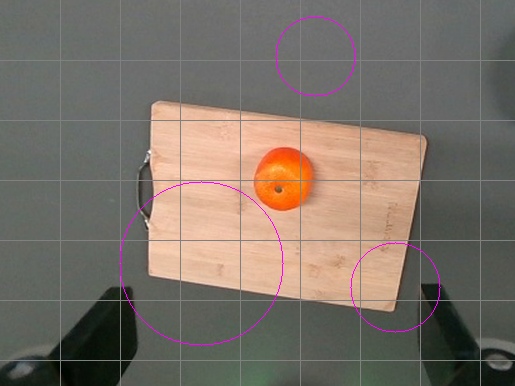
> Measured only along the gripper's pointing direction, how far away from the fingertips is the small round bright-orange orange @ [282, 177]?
37.2 cm
